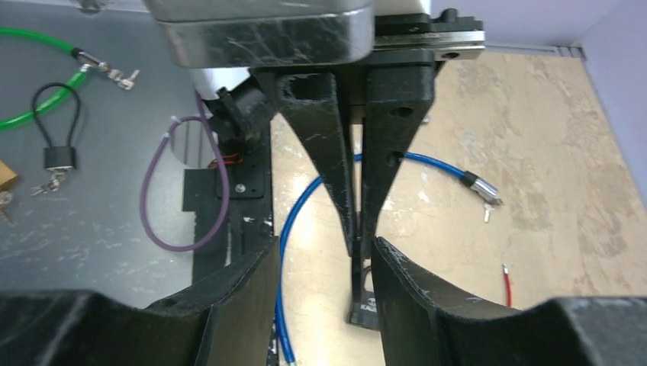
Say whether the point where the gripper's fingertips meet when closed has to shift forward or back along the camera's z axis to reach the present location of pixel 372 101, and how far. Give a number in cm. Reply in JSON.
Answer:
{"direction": "back", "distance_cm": 4.0}

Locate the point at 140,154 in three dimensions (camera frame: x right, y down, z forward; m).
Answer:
(-0.281, -0.049, 0.489)

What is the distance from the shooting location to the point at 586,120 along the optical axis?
68.4 cm

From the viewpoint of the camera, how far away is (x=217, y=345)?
0.200 feet

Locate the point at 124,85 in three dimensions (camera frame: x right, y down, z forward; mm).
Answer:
(-324, -161, 519)

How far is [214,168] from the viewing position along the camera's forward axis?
50.0 cm

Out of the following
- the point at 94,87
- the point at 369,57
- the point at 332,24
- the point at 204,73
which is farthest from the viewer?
the point at 94,87

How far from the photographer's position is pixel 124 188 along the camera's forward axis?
0.468m

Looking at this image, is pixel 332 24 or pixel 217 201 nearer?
pixel 332 24

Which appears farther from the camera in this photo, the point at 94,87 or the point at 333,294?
the point at 94,87

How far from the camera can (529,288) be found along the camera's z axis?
52.8 cm

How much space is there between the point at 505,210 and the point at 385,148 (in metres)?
0.520

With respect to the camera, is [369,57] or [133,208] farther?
[133,208]

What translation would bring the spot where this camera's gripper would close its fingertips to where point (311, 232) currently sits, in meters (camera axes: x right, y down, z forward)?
(-0.025, 0.042, 0.351)

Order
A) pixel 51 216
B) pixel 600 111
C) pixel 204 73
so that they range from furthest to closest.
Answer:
pixel 600 111
pixel 51 216
pixel 204 73

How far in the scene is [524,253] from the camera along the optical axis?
1.800ft

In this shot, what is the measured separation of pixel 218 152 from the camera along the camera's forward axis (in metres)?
0.489

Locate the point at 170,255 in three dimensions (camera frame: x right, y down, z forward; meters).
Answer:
(-0.216, 0.093, 0.448)

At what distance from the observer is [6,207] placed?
0.432 meters

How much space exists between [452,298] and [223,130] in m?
0.398

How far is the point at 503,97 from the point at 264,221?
53.2 centimetres

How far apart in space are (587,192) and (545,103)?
19.8 centimetres

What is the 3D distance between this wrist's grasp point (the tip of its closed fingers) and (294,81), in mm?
73

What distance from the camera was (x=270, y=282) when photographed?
11.5 cm

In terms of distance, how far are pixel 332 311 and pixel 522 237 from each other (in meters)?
0.348

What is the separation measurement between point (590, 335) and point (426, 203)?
0.536 m

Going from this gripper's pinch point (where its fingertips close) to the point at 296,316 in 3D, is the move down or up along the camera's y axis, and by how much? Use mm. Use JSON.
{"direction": "down", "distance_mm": 152}
